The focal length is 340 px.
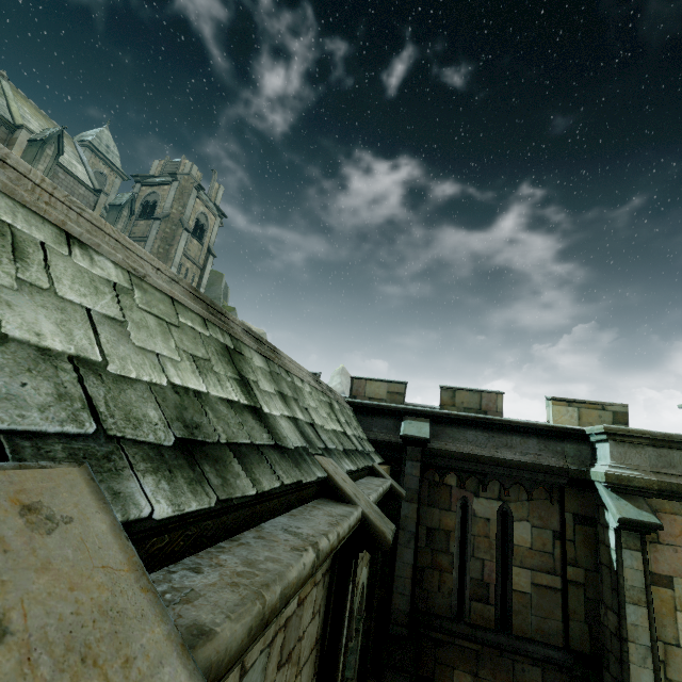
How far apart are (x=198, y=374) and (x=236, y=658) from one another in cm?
172

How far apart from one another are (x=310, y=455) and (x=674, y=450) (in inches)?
338

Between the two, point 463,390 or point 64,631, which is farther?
point 463,390

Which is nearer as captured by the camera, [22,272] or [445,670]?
[22,272]

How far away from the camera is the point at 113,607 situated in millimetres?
833

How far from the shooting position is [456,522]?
8.77 meters

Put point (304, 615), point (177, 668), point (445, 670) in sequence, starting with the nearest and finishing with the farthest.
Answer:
point (177, 668)
point (304, 615)
point (445, 670)

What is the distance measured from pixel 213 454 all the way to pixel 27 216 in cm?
152

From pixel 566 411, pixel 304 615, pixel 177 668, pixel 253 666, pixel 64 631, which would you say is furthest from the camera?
pixel 566 411

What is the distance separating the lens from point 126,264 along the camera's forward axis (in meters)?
2.31

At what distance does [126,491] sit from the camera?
4.03ft

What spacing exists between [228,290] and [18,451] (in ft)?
136

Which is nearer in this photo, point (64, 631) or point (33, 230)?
point (64, 631)

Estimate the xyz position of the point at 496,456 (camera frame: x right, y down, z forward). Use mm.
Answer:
(3993, 2977, 8781)

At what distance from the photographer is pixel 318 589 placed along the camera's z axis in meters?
2.99

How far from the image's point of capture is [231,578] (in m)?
1.40

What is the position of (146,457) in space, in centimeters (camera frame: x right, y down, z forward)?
(-83, 50, 146)

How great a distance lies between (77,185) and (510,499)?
113 feet

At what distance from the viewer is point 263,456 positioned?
2.54 m

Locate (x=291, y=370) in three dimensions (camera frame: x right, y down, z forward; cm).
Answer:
(-77, 45, 529)

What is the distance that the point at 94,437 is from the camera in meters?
1.30

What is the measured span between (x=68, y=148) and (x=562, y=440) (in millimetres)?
40155

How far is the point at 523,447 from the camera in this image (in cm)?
888
